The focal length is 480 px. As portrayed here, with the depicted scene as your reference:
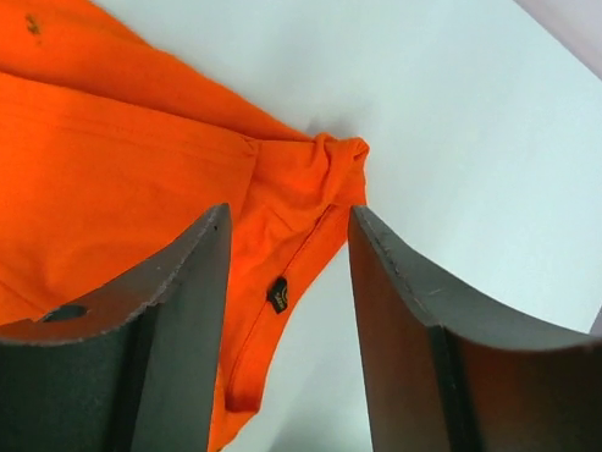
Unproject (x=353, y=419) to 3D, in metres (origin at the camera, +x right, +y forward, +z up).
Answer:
(0.036, 0.331, -0.131)

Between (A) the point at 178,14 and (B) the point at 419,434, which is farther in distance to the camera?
(A) the point at 178,14

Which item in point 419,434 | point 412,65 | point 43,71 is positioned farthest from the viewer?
point 412,65

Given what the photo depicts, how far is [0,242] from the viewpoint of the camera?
0.812 feet

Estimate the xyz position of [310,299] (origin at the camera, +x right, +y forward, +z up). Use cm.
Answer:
(0.6, 31.6, -4.7)

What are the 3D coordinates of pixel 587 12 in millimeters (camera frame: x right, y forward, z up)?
(206, 344, 153)

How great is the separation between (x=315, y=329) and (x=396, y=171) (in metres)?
0.12

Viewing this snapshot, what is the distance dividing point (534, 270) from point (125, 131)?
1.005 feet

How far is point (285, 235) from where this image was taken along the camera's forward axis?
28.4 cm

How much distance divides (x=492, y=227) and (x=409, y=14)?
0.16 metres

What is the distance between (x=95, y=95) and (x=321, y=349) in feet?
0.68

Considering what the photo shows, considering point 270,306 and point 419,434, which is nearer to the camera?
point 419,434

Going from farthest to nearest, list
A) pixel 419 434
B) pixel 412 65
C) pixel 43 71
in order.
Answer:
pixel 412 65 → pixel 43 71 → pixel 419 434

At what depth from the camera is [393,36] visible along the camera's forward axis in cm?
32.0

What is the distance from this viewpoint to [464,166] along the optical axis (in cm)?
34.5

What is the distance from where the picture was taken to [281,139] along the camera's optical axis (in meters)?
0.28

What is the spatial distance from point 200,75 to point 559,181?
0.923 feet

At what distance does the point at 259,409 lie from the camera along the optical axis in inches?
11.92

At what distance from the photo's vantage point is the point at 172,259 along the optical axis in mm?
103

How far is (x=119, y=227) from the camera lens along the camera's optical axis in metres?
0.26

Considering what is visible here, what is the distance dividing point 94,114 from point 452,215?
9.55 inches

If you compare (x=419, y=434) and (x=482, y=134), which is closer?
(x=419, y=434)

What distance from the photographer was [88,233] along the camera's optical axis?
25.9 centimetres
